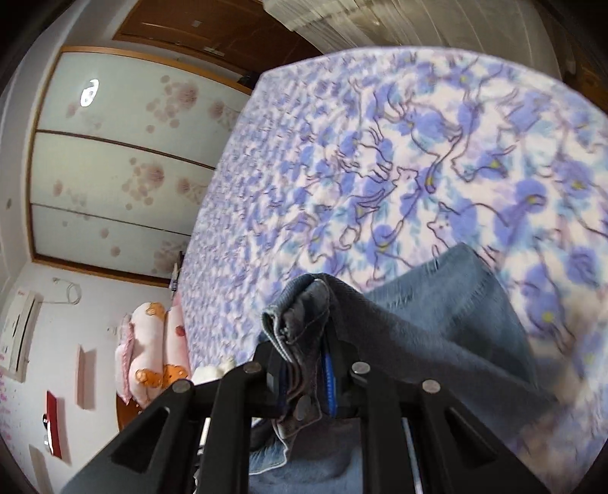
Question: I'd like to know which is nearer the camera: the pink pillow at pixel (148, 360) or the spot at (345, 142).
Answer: Going with the spot at (345, 142).

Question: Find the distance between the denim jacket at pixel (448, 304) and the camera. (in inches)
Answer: The depth is 8.2 in.

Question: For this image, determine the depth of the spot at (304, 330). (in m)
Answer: Maybe 0.091 m.

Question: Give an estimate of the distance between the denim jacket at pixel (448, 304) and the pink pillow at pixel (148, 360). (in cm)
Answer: About 132.5 cm apart.

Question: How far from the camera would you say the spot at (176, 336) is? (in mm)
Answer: Its depth is about 1194 mm.

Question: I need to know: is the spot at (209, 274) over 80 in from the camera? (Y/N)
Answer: N

